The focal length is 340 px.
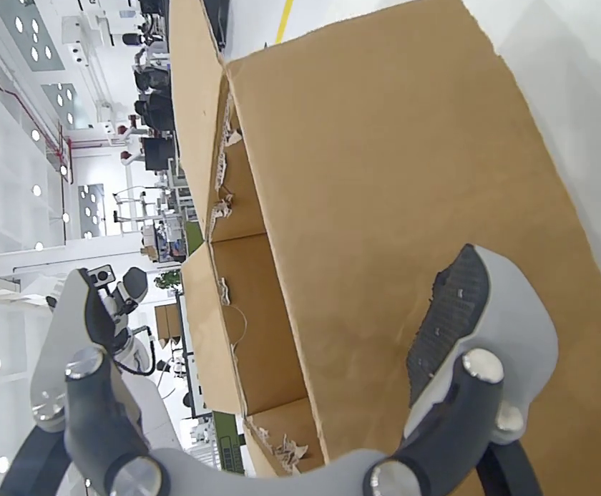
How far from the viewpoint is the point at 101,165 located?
6.796 metres

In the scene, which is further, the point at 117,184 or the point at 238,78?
the point at 117,184

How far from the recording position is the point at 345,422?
0.457 feet

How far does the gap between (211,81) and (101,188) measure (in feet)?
25.577

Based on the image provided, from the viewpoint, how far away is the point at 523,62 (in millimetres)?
188

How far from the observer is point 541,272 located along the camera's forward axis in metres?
0.153

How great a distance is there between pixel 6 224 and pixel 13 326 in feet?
5.827

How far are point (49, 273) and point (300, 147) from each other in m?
7.031

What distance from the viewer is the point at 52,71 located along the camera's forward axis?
19.990 ft

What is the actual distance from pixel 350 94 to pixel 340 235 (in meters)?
0.072

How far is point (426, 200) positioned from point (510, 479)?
11.1cm

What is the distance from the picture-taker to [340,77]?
0.559 ft

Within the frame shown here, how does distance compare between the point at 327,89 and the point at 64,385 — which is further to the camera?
the point at 327,89

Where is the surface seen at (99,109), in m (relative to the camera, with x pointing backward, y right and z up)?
(-6.302, -3.919, 2.683)

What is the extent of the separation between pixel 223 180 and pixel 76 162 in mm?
8166

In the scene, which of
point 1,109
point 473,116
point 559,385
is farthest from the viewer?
point 1,109

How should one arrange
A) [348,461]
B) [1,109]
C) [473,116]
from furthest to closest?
[1,109] > [473,116] > [348,461]

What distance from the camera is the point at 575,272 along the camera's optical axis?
15.4cm

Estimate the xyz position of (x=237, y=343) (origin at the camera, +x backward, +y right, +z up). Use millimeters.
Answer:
(-435, -84, -124)

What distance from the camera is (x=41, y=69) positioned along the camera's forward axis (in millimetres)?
6061

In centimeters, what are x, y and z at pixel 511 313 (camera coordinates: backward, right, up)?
(-8.0, 4.9, -1.5)

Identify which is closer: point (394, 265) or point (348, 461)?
point (348, 461)

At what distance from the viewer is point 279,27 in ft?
7.384
